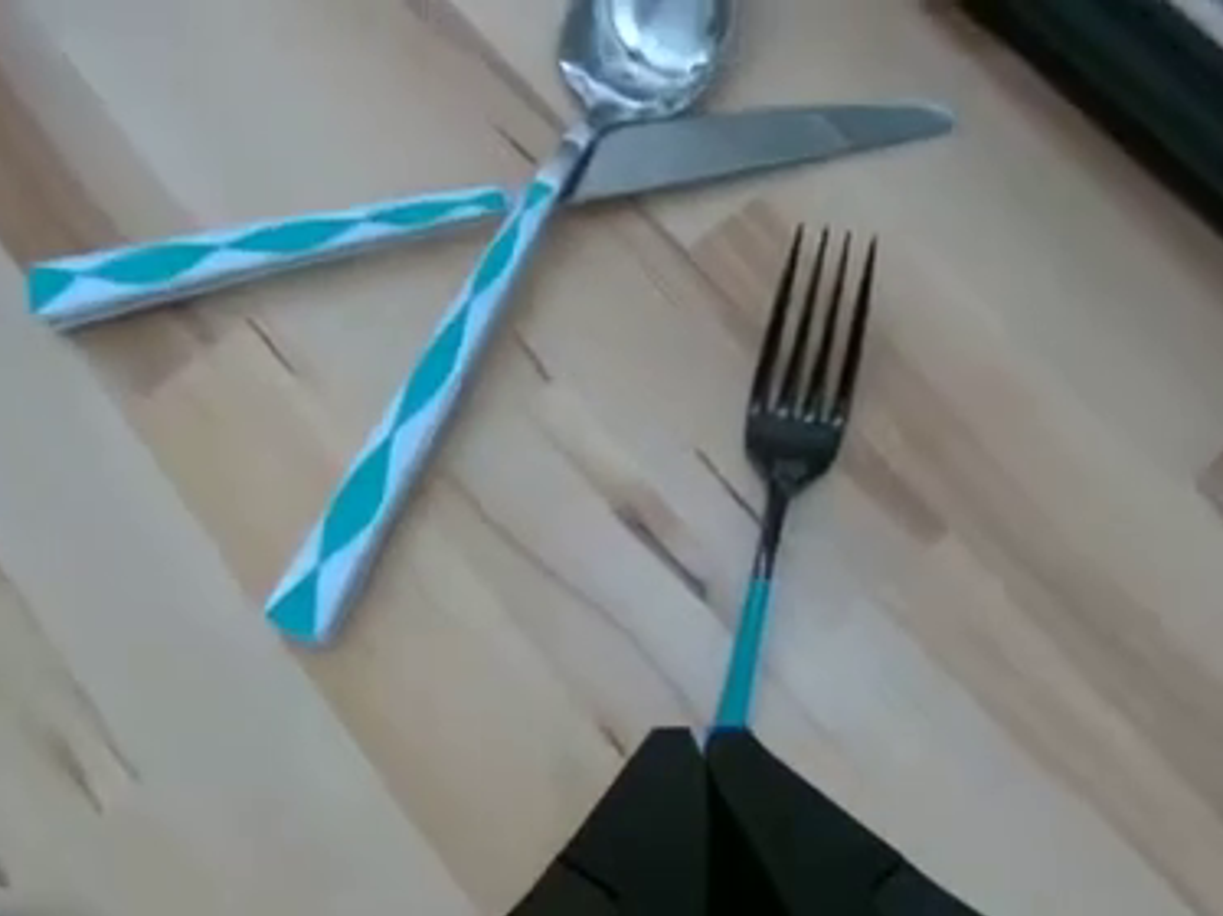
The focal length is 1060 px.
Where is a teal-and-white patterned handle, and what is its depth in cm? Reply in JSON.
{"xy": [86, 289], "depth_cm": 25.5}
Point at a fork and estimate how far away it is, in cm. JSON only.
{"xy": [799, 404], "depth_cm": 24.1}
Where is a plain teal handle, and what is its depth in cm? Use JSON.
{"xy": [740, 682], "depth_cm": 22.7}
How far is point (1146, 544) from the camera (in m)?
0.226
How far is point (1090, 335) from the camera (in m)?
0.239
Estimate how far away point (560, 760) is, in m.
0.227
